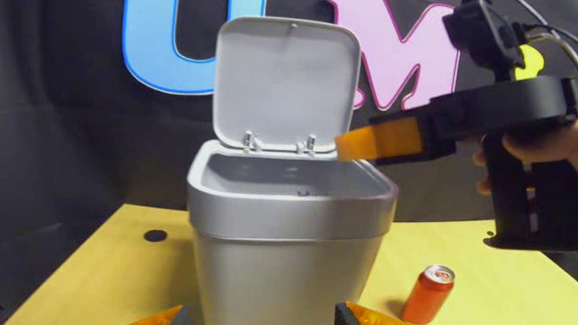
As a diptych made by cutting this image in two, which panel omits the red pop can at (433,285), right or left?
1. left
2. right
1.
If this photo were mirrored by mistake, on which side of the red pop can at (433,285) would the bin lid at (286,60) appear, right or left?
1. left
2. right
2.
